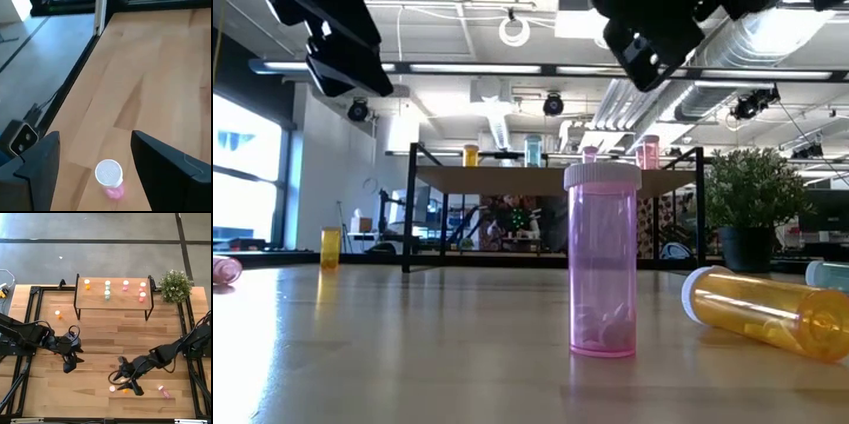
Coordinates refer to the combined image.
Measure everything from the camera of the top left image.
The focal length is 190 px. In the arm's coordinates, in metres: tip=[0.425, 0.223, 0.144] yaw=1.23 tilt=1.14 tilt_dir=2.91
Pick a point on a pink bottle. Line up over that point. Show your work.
Pink bottle: pixel (110, 177)
Spot straight below the gripper: (122, 209)
Error right in the image ≈ -0.003 m
Error up in the image ≈ 0.012 m
Image right, in the arm's axes = (cos(yaw), sin(yaw)) = (cos(1.23), sin(1.23)) = (0.334, 0.942)
Image up, in the arm's axes = (-sin(yaw), cos(yaw)) = (-0.942, 0.334)
Move = error right · image right + error up · image up = -0.003 · (0.334, 0.942) + 0.012 · (-0.942, 0.334) = (-0.012, 0.001) m
Target = tip + move = (0.425, 0.223) + (-0.012, 0.001) = (0.413, 0.224) m
Distance to move = √((-0.012)² + 0.001²) = 0.012 m
Lined up already (within 0.02 m)? 0.012 < 0.02, so yes
